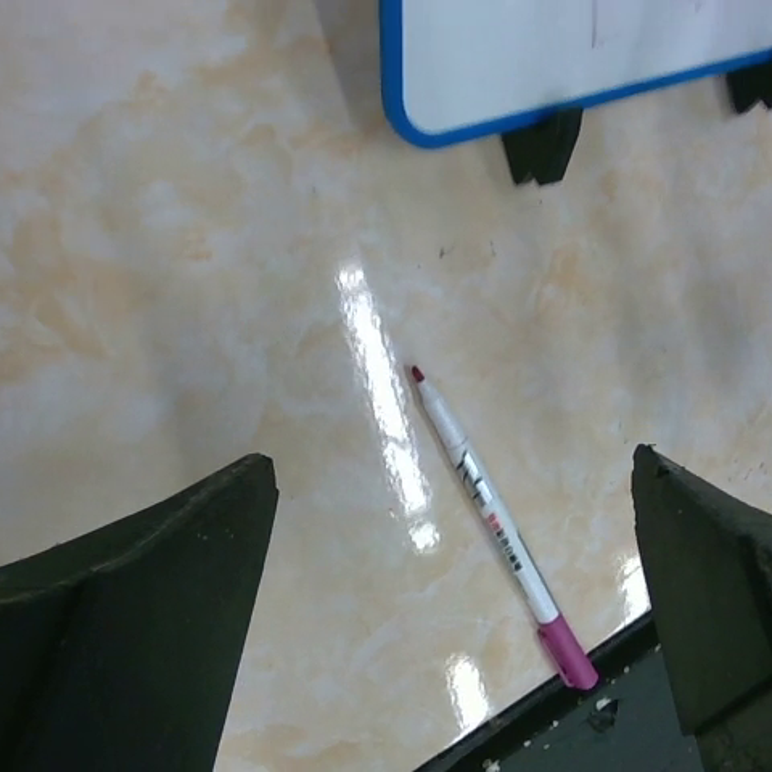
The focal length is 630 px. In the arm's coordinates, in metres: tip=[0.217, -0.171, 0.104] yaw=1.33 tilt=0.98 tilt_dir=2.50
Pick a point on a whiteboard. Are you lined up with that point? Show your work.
Whiteboard: at (472, 68)
Spot straight below the gripper: (327, 441)
Offset right in the picture ≈ 0.035 m
Offset up in the picture ≈ 0.124 m
Picture right, in the arm's axes = (cos(yaw), sin(yaw)) = (cos(1.33), sin(1.33)) = (0.238, 0.971)
Picture up, in the arm's axes = (-sin(yaw), cos(yaw)) = (-0.971, 0.238)
Move = offset right · picture right + offset up · picture up = 0.035 · (0.238, 0.971) + 0.124 · (-0.971, 0.238) = (-0.112, 0.063) m
Target = tip + move = (0.217, -0.171) + (-0.112, 0.063) = (0.105, -0.108) m
Length of the move = √((-0.112)² + 0.063²) = 0.129 m
Lined up (within 0.02 m)? 0.129 ≥ 0.02, so no
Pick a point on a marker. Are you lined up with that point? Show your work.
Marker: at (557, 636)
Spot straight below the gripper: (327, 441)
Offset right in the picture ≈ 0.105 m
Offset up in the picture ≈ -0.092 m
Picture right, in the arm's axes = (cos(yaw), sin(yaw)) = (cos(1.33), sin(1.33)) = (0.238, 0.971)
Picture up, in the arm's axes = (-sin(yaw), cos(yaw)) = (-0.971, 0.238)
Move = offset right · picture right + offset up · picture up = 0.105 · (0.238, 0.971) + (-0.092) · (-0.971, 0.238) = (0.114, 0.080) m
Target = tip + move = (0.217, -0.171) + (0.114, 0.080) = (0.331, -0.091) m
Length of the move = √(0.114² + 0.080²) = 0.139 m
Lined up (within 0.02 m)? 0.139 ≥ 0.02, so no
